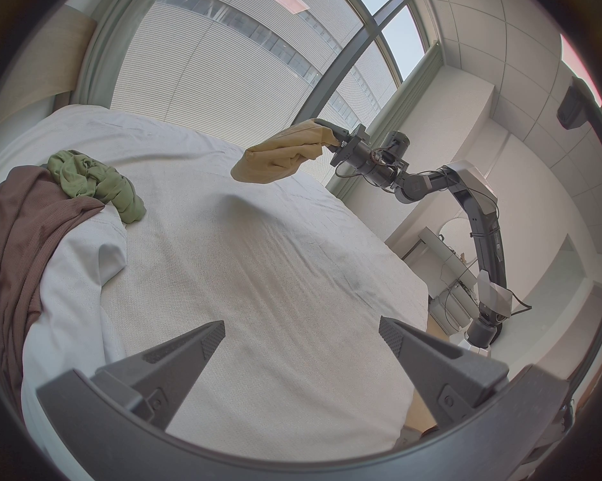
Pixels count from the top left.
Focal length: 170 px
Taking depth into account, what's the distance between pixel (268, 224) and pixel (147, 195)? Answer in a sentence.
In the real scene, pixel (268, 224) and pixel (147, 195) are separated by 28.9 cm, point to point.

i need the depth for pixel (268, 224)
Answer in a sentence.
The camera depth at pixel (268, 224) is 42.9 cm.

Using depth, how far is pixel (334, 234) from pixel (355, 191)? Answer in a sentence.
Pixel (334, 234) and pixel (355, 191) are 167.4 cm apart.

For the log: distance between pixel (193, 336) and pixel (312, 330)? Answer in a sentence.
As the crow flies, pixel (193, 336) to pixel (312, 330) is 23.0 cm.

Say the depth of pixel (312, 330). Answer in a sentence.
Relative to the camera, pixel (312, 330) sits at a depth of 25.8 cm.

